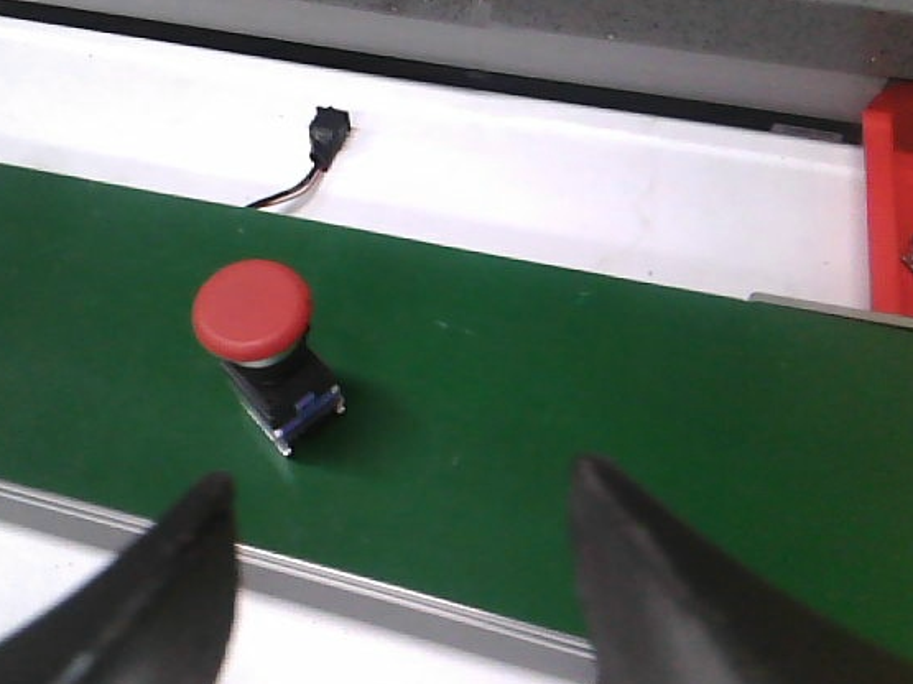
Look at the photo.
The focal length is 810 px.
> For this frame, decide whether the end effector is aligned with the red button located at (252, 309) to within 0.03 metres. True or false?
False
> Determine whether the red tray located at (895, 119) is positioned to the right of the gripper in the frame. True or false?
True
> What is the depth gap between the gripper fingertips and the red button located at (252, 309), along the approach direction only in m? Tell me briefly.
0.135 metres in the pointing direction.
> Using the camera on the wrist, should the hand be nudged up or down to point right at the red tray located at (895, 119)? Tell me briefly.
Up, in its own frame.
